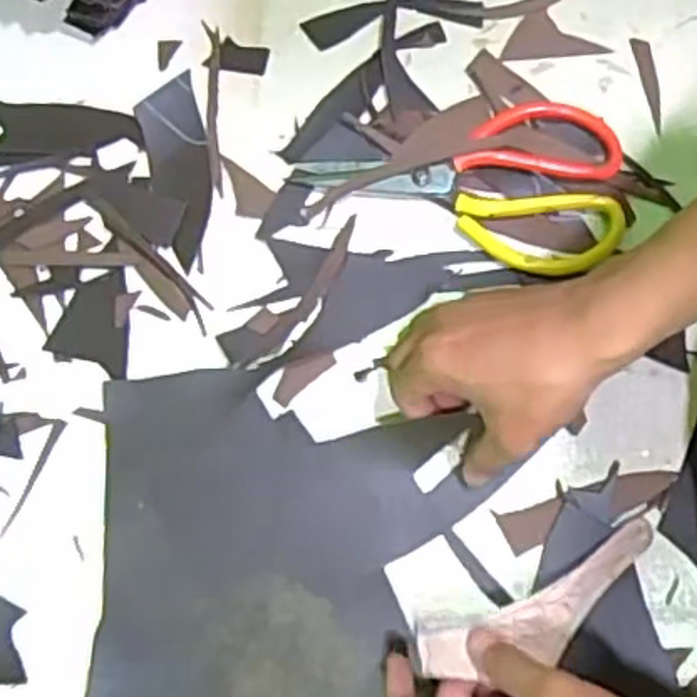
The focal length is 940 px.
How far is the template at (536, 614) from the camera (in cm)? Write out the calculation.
Edge pixels: (416, 661), (653, 537)
Physical span: about 14.0 cm
Span in the image = sqrt((653 - 416)^2 + (661 - 537)^2) = 267 px
Distance from the camera = focal length * physical span / span in the image = 940 * 14.0 / 267 = 49.3 cm
